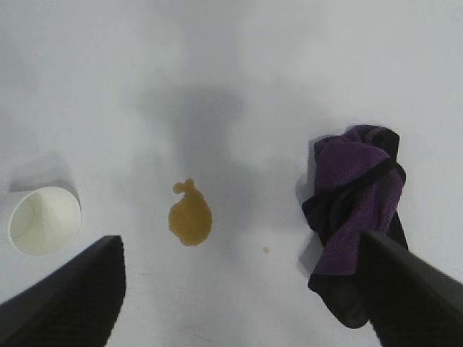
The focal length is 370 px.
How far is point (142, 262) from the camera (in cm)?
34.0
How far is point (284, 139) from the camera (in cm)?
30.2
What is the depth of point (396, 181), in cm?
25.3
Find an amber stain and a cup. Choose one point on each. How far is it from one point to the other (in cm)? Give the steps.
Amber stain: at (190, 216), depth ≈ 32.7 cm
Cup: at (40, 218), depth ≈ 38.3 cm
Difference in the image plane ≈ 16.0 cm
Depth difference = 38.3 − 32.7 = 5.6 cm
Straight-line distance = √(difference in the image plane² + depth difference²) = √(16.0² + 5.6²) = 17.0 cm
